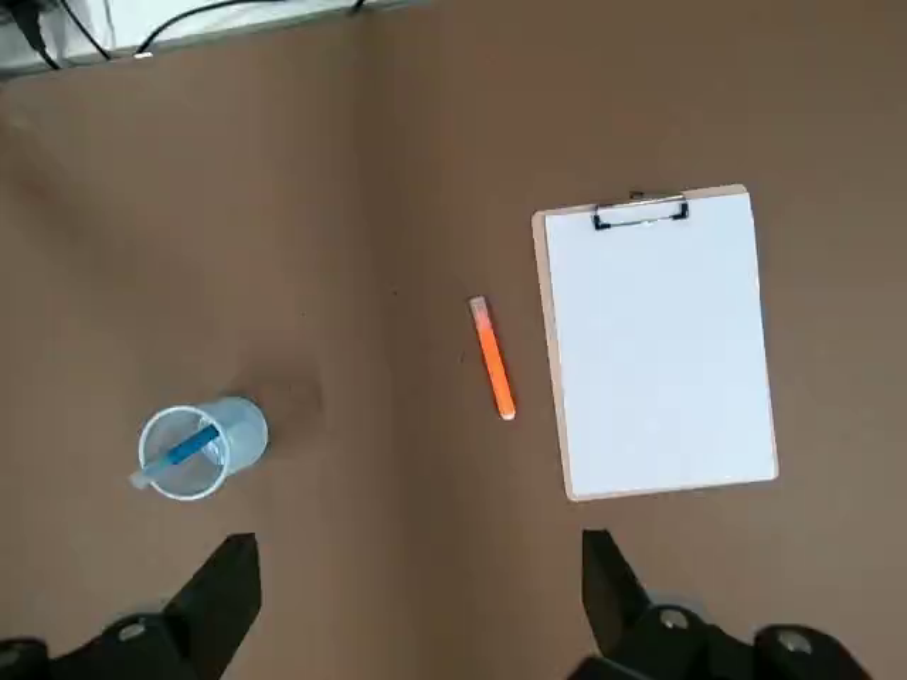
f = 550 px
Check the distance from my fingertips to the orange pencil at (476, 303). Use cm. Answer in JSON. Answer: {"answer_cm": 44.1}
